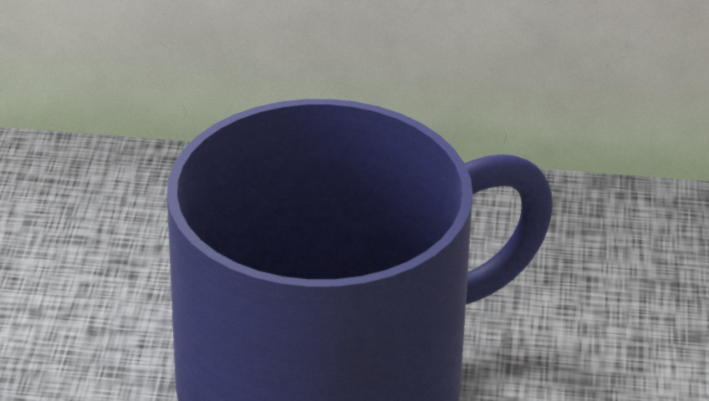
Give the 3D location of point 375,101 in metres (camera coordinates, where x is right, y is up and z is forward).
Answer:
(0.008, 0.037, 0.838)

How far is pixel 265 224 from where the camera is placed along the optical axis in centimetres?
71.8

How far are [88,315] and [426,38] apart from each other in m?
0.172

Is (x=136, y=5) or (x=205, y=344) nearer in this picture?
(x=205, y=344)

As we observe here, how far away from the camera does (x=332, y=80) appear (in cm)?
83.4

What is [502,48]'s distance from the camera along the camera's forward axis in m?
0.817

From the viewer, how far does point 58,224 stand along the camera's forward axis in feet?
2.532

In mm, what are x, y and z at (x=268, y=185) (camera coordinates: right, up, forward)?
(-27, 5, 709)

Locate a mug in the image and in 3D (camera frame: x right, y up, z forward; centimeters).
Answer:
(328, 225), at (-0.9, -0.8, 72.4)

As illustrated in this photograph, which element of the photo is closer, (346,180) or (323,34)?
(346,180)

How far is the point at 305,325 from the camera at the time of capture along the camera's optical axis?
0.634 m

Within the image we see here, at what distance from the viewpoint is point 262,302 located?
0.633 metres

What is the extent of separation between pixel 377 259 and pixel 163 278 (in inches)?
2.98

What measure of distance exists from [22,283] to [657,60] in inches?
9.63

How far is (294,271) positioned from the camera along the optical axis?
2.409 ft

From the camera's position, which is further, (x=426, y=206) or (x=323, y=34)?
(x=323, y=34)

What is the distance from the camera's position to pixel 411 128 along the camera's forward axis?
27.02 inches

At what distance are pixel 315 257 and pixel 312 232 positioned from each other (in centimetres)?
1.1
